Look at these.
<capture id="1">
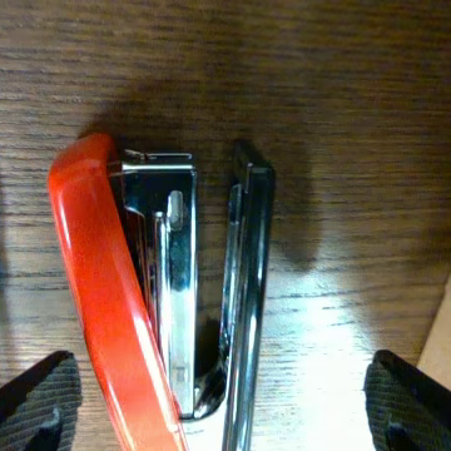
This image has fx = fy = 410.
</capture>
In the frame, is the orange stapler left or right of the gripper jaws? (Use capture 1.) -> left
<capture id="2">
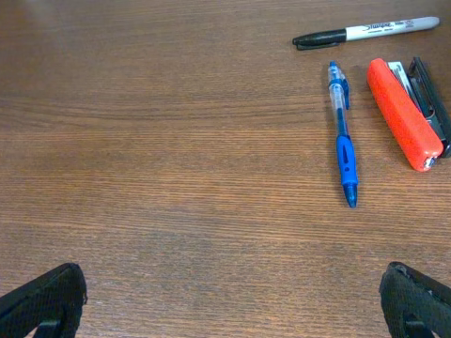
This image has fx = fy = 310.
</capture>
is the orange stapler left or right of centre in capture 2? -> right
